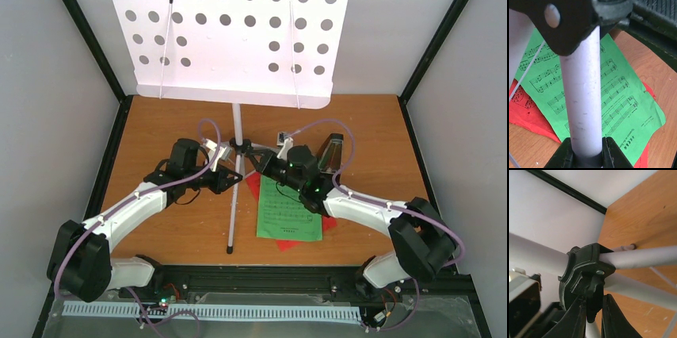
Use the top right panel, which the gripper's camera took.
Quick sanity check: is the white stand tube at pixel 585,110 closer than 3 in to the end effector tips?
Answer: Yes
